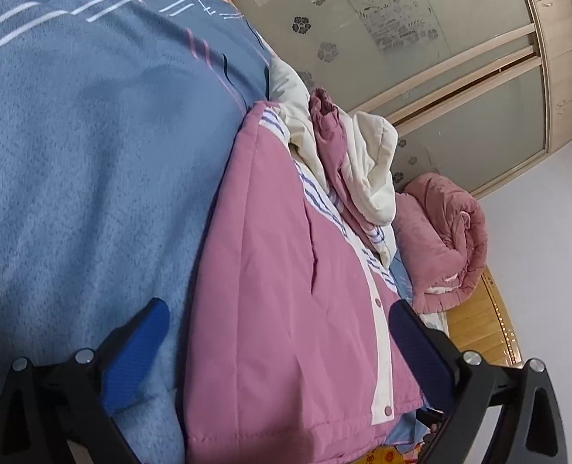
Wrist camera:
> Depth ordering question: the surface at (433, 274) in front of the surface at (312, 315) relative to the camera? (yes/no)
No
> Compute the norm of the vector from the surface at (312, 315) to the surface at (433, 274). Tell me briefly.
They're about 996mm apart.
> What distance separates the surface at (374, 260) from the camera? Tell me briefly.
Approximately 506mm.
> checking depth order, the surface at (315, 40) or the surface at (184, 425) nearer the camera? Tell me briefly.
The surface at (184, 425) is nearer.
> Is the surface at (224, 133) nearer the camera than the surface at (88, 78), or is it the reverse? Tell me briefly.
The surface at (88, 78) sits closer.
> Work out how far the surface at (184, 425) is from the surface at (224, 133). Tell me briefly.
I get 190mm.
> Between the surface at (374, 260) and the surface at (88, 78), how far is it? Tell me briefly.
Around 514mm, point to point.
